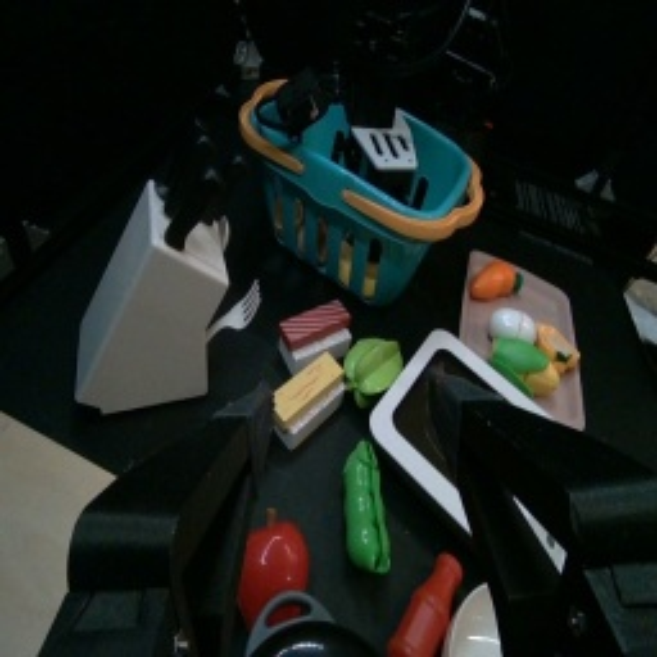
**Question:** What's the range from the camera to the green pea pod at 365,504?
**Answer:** 28 cm

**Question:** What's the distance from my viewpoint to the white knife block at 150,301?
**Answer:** 27 cm

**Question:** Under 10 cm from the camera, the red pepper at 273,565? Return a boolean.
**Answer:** false

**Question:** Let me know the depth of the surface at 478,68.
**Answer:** 48 cm

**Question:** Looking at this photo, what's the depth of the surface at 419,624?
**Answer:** 24 cm

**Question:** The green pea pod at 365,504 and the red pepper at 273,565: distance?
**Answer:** 7 cm

